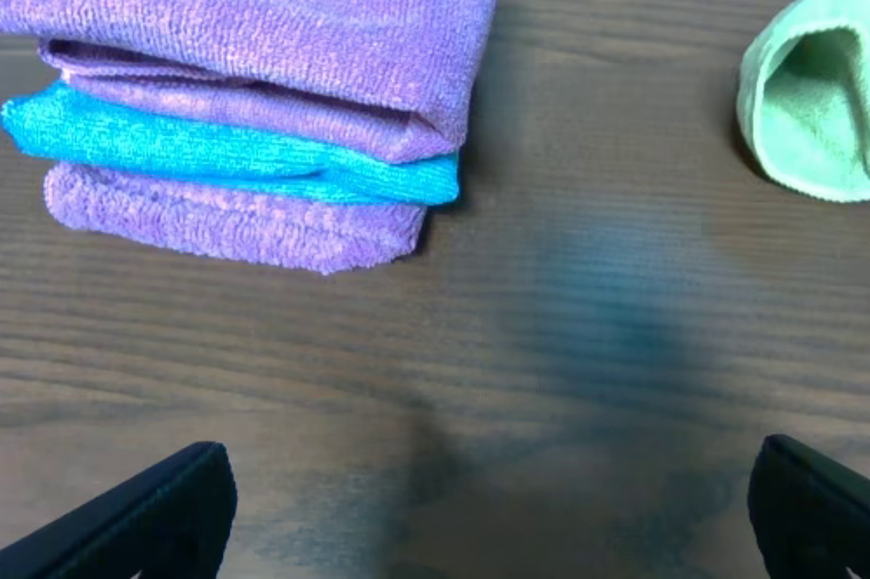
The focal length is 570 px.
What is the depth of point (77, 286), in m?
0.220
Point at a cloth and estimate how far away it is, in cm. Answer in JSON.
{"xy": [335, 37], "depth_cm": 16.4}
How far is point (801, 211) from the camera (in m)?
0.231
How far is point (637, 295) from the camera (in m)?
0.213
